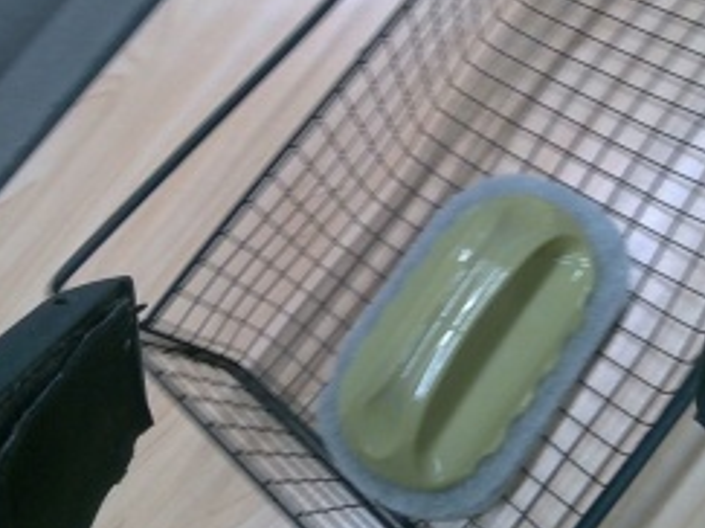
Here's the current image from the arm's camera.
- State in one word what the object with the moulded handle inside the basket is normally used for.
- Cleaning
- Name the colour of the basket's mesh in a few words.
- Black or dark grey
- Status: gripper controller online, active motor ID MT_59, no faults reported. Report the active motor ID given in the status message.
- Motor ID MT_59
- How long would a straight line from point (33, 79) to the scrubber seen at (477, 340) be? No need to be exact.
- 142 cm
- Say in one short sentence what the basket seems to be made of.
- The basket seems to be made of thin metal wire.
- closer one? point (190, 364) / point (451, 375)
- point (451, 375)
